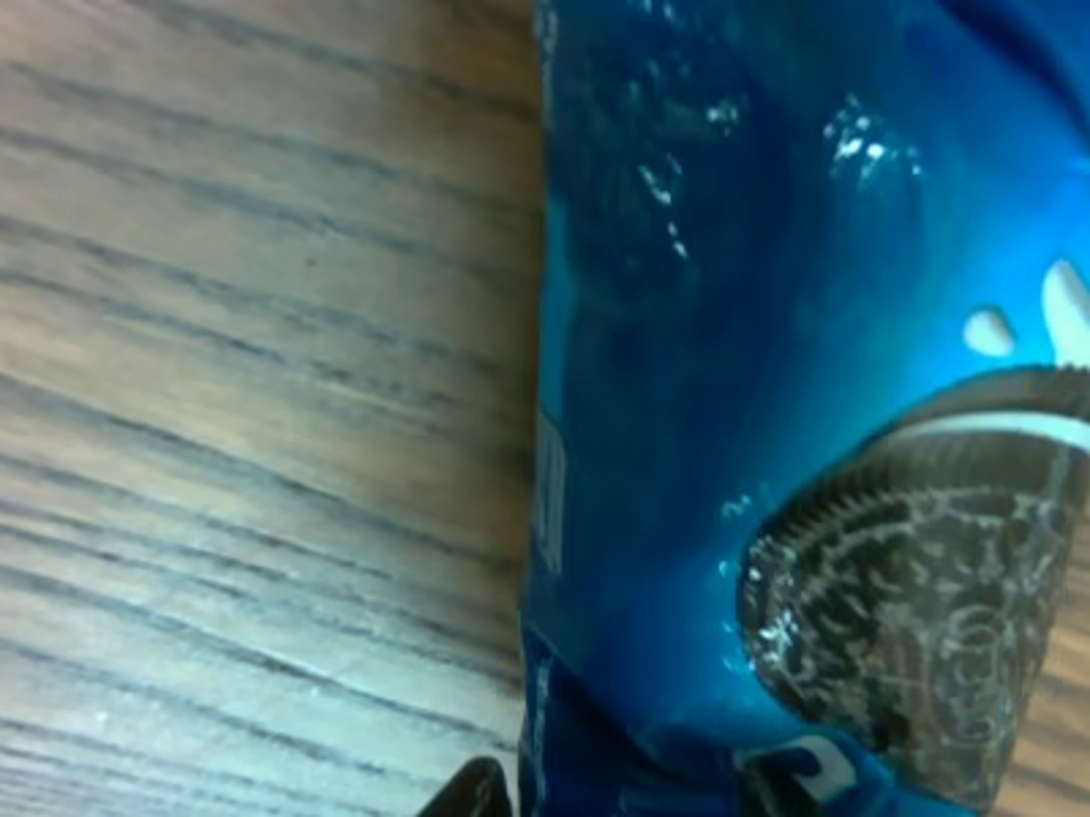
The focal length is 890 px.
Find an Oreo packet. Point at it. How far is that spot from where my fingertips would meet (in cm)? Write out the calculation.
Where the fingertips would meet: pixel (617, 811), depth ≈ 9.5 cm
Oreo packet: pixel (865, 178), depth ≈ 7.1 cm
Ahead = object depth − fingertip depth = 7.1 − 9.5 = -2.4 cm
Right of the fingertips ≈ 2.0 cm
Down from the fingertips ≈ -6.0 cm
Total distance = √(ahead² + right² + down²) = √((-2.4)² + 2.0² + (-6.0)²) = 6.8 cm
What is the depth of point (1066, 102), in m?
0.072
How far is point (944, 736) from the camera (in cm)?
9.1
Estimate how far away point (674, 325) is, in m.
0.078
